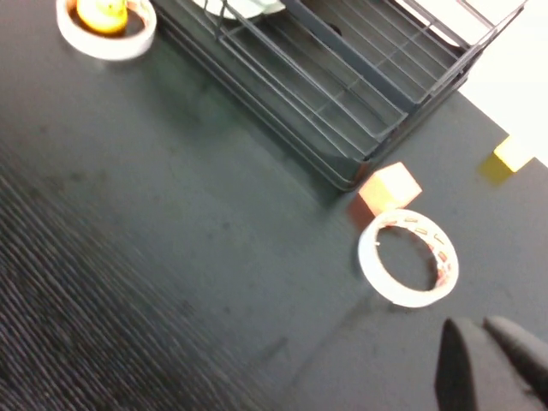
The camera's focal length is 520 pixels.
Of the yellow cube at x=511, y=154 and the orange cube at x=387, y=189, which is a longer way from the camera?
The yellow cube.
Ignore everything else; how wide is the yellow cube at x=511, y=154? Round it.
4 cm.
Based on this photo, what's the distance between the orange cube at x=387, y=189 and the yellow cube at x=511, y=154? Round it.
22 cm.
